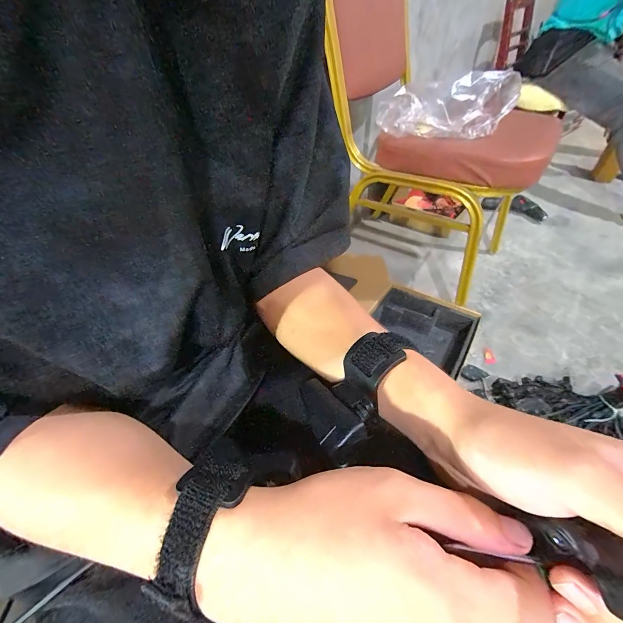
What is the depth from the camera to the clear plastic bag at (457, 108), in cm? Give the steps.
Edges: (378, 108), (517, 102)
Physical span parallel to the image plane ~ 30.0 cm
Apparent span = sqrt((517 - 378)**2 + (108 - 102)**2) = 139 px
Focal length ~ 310 px
Distance from the camera = focal length * physical span / apparent span = 310 * 30.0 / 139 = 66.9 cm
